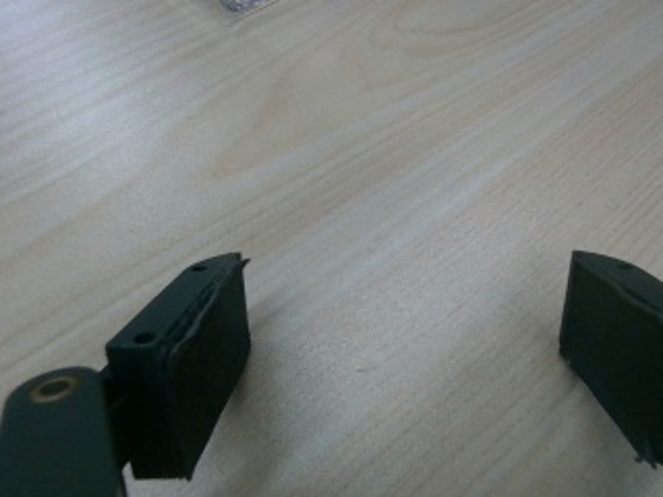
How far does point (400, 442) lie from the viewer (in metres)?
0.096

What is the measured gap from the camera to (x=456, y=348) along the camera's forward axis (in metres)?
0.105

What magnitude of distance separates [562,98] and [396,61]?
0.190ft

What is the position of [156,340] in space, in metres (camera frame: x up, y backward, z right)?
(-0.013, -0.066, -0.024)

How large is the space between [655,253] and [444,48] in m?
0.098

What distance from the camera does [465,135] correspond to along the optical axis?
0.453ft

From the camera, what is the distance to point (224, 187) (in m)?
0.134

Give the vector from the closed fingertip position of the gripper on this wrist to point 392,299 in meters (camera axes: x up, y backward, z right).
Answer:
(-0.005, -0.001, -0.004)

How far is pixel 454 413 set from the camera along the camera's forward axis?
0.323 feet

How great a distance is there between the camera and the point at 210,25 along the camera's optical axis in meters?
0.172

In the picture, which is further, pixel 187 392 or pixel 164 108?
pixel 164 108

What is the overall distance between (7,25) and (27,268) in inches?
4.38

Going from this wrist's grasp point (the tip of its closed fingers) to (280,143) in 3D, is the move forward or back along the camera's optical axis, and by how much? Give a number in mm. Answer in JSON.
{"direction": "forward", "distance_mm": 29}

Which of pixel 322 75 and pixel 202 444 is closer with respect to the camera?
pixel 202 444

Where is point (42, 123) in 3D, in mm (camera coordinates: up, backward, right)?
(40, -151, -92)

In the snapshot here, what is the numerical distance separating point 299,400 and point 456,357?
38 millimetres

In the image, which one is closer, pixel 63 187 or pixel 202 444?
pixel 202 444

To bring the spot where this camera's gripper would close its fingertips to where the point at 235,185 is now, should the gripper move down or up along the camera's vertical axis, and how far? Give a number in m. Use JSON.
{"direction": "up", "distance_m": 0.026}

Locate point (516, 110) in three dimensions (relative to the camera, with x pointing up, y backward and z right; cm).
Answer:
(4.5, -14.2, 6.1)

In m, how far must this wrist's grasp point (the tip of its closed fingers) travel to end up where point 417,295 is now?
0.005

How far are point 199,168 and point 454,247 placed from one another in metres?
0.078

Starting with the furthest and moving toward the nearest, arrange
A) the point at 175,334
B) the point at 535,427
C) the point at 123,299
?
the point at 123,299 > the point at 535,427 > the point at 175,334

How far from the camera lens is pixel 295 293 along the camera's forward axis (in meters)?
0.116

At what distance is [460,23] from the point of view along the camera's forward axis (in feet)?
0.541

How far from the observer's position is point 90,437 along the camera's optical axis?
54mm

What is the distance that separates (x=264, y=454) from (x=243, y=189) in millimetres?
72

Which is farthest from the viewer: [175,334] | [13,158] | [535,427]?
[13,158]
